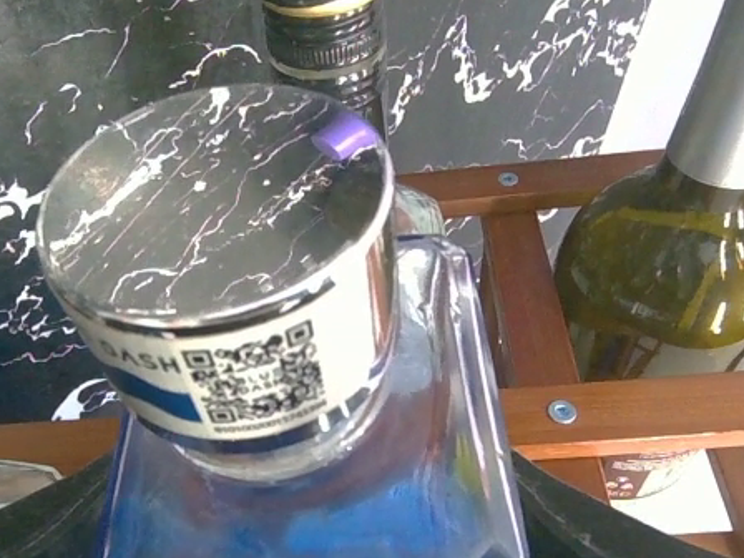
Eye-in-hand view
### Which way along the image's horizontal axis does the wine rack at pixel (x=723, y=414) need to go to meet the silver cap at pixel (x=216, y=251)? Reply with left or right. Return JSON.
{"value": "left"}

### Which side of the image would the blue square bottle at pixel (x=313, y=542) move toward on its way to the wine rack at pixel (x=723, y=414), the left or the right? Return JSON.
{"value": "right"}

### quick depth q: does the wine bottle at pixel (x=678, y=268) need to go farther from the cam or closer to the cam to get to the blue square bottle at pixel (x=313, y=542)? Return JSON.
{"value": "closer"}

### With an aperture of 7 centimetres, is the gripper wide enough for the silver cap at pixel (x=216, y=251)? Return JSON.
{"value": true}

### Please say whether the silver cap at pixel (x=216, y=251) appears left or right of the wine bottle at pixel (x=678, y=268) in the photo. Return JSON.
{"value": "left"}

